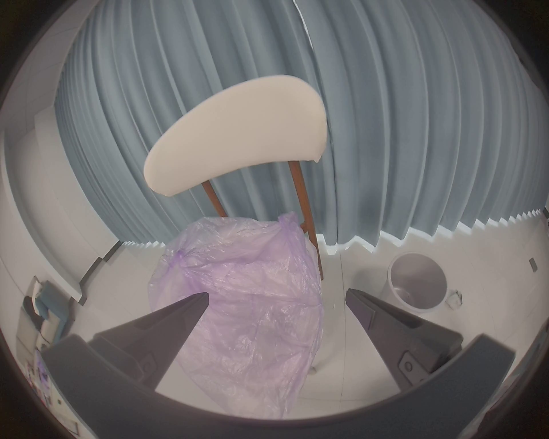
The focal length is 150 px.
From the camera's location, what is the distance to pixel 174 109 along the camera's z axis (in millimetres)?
528

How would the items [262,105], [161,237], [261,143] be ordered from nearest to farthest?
[262,105]
[261,143]
[161,237]

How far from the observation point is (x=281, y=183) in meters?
0.64

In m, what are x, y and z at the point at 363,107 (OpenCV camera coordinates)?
(0.327, -0.412, 0.409)

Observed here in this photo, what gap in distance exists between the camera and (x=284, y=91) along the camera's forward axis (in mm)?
193

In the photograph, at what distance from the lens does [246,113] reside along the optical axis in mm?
234

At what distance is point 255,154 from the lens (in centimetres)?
30.1

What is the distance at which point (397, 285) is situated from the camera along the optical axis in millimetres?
504

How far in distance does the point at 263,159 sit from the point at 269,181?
398 millimetres

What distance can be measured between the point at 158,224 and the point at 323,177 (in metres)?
1.23

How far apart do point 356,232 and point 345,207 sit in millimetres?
243

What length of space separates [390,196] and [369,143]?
0.31 m

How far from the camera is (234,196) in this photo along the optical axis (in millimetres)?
743

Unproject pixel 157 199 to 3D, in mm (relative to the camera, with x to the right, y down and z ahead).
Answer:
(-824, -144, 875)

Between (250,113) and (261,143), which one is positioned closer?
(250,113)

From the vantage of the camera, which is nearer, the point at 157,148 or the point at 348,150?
the point at 157,148

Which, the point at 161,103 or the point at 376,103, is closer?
the point at 376,103

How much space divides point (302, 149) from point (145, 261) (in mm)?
1644

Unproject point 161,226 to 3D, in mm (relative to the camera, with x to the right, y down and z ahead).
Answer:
(-906, 60, 1014)

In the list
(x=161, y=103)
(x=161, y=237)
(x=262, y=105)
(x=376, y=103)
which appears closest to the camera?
(x=262, y=105)

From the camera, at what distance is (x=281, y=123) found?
0.775 feet

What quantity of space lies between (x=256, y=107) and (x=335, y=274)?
746 millimetres

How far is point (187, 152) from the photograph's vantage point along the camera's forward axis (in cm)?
30.1
